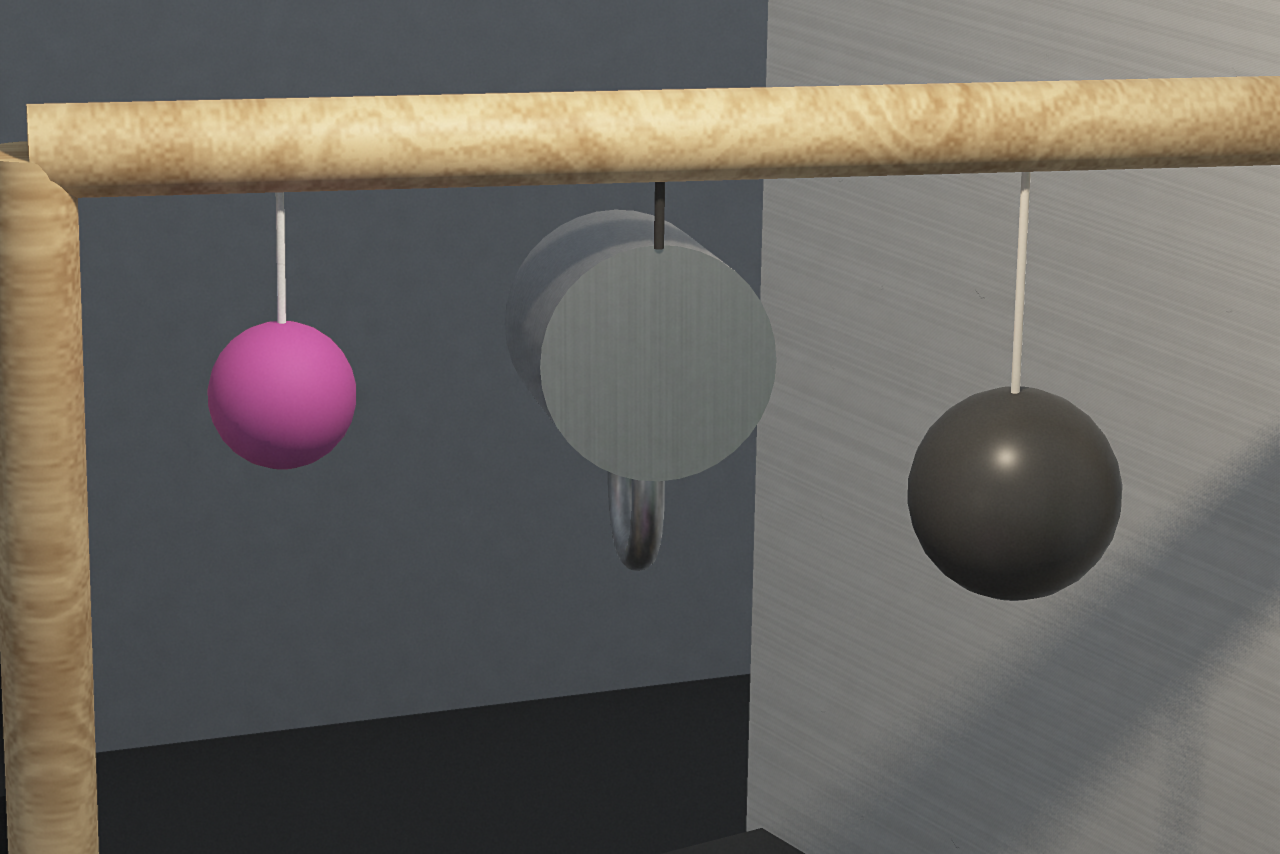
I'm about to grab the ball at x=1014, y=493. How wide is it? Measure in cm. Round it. About 6 cm.
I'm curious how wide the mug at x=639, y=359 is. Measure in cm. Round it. About 7 cm.
